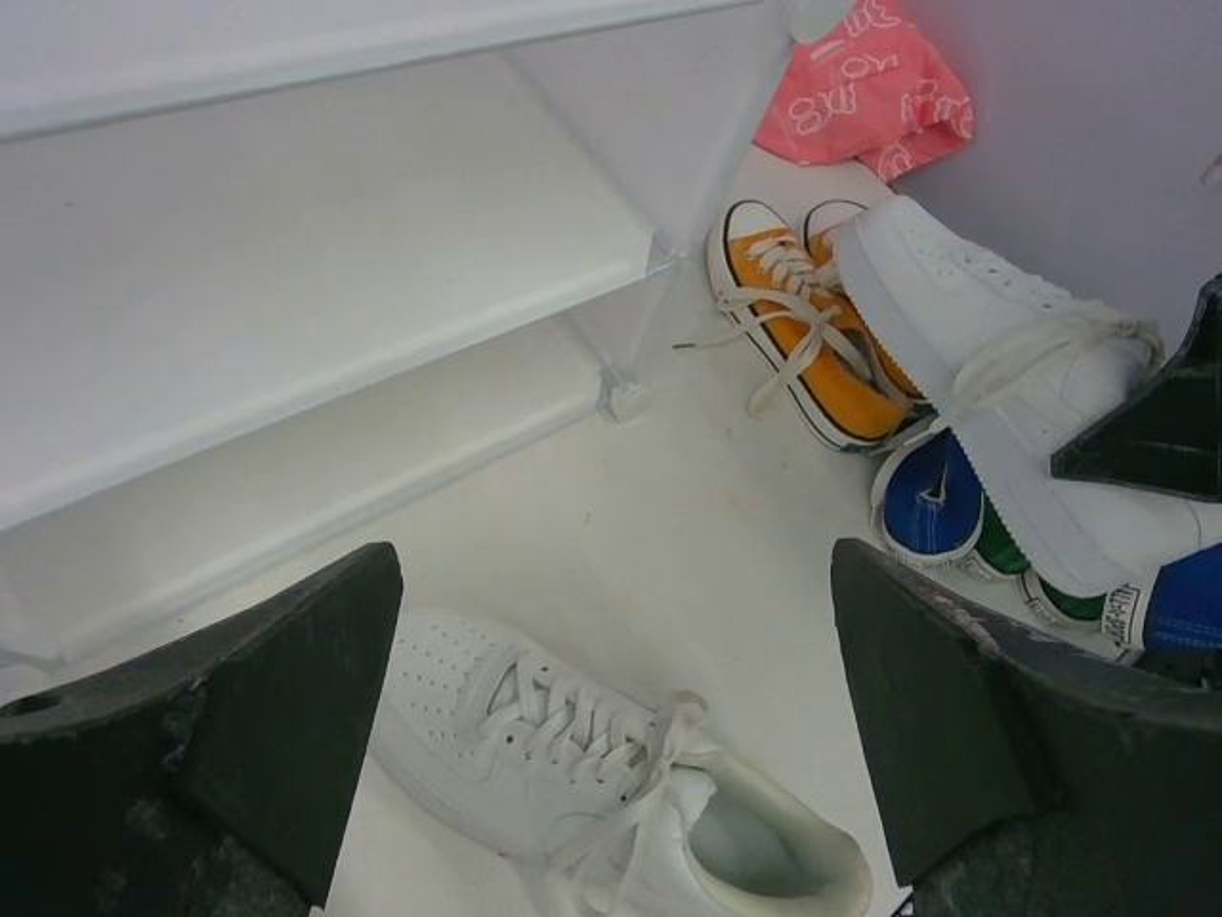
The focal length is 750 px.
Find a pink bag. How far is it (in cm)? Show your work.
Location: (867, 94)
Opposite edges: (797, 161), (935, 52)
Span in pixels = sqrt((935 - 797)**2 + (161 - 52)**2) = 176 px
True span ~ 17.3 cm
Depth = focal length * true span / span in pixels = 750 * 17.3 / 176 = 73.7 cm
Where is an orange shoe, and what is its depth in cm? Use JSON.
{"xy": [808, 333], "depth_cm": 59.0}
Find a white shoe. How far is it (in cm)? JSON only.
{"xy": [1020, 362], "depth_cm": 41.4}
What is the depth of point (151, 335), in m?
0.34
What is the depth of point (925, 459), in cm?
55.3
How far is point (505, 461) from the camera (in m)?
0.53
